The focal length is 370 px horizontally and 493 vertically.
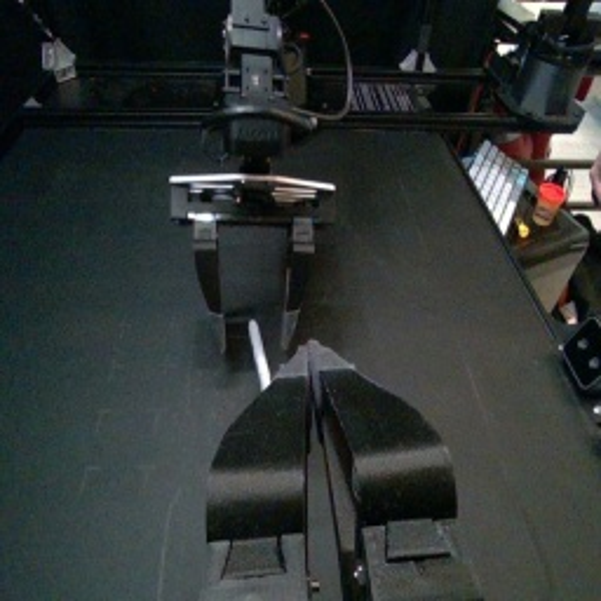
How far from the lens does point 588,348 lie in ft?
1.119

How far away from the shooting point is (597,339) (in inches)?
13.21

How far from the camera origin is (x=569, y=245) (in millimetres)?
711

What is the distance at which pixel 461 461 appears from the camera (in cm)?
30.4

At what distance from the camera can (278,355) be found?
353 millimetres

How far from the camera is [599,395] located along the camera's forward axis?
340 millimetres

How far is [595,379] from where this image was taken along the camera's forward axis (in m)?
0.332
